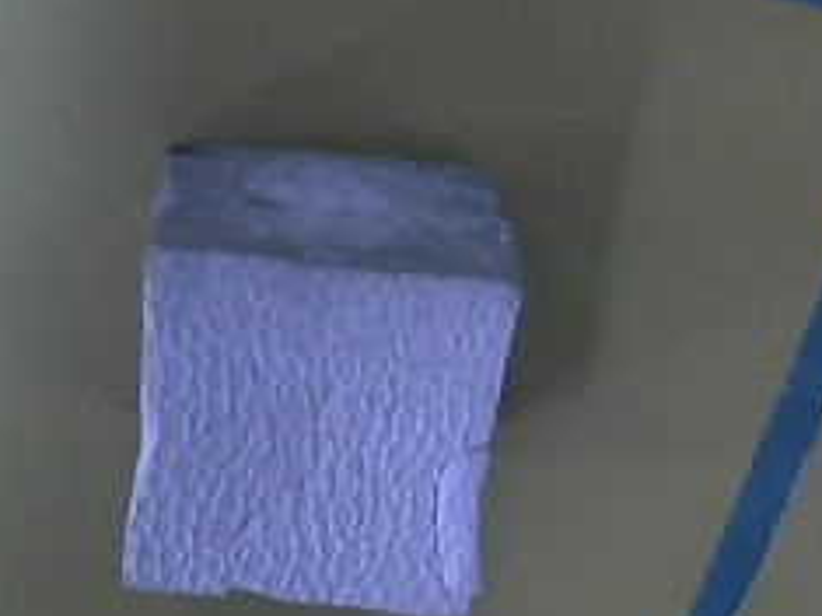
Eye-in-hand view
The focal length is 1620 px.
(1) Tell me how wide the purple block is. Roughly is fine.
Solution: 54 mm
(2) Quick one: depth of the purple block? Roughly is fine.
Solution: 239 mm
